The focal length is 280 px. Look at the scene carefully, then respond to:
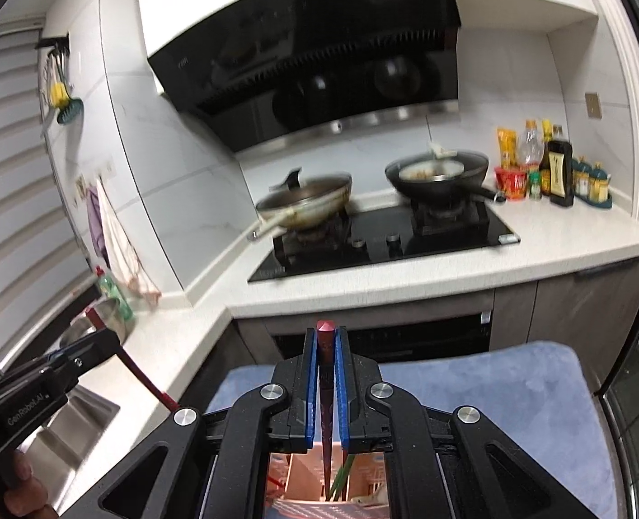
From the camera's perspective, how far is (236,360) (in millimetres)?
726

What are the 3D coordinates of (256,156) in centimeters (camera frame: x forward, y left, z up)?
(111.3, 26.6, 43.9)

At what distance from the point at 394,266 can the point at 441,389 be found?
334 mm

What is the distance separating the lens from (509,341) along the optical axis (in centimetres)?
60.2

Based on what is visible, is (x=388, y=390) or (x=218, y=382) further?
(x=218, y=382)

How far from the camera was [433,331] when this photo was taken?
637 millimetres

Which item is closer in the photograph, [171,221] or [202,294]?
[171,221]

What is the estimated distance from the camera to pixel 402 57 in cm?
67.3

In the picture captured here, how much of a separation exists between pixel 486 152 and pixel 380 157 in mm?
431

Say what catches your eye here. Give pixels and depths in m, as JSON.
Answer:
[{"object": "dark red chopstick", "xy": [326, 339], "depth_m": 0.109}, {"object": "blue mat", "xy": [484, 394], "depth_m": 0.339}, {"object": "basket", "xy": [326, 504], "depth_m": 0.173}]

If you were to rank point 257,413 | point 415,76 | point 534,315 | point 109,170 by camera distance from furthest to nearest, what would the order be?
point 415,76
point 109,170
point 534,315
point 257,413

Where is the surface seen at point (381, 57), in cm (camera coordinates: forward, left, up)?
(68.8, -18.5, 62.9)

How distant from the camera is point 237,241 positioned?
1.047 metres

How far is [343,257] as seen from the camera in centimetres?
76.1

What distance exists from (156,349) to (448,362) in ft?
2.212

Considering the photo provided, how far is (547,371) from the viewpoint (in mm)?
315

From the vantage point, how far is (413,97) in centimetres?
80.2

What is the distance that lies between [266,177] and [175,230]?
20.44 inches
